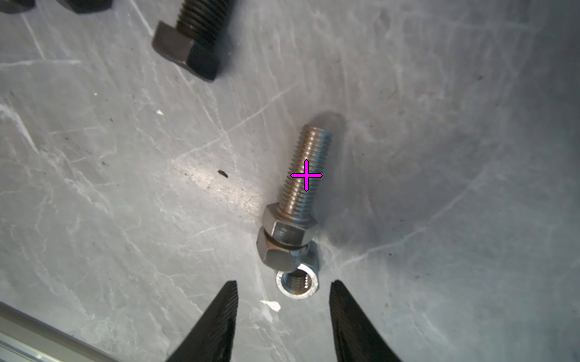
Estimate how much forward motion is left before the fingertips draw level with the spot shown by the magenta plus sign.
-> 0.7 inches.
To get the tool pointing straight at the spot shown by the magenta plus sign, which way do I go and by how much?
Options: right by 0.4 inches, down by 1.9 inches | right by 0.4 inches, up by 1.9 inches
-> right by 0.4 inches, up by 1.9 inches
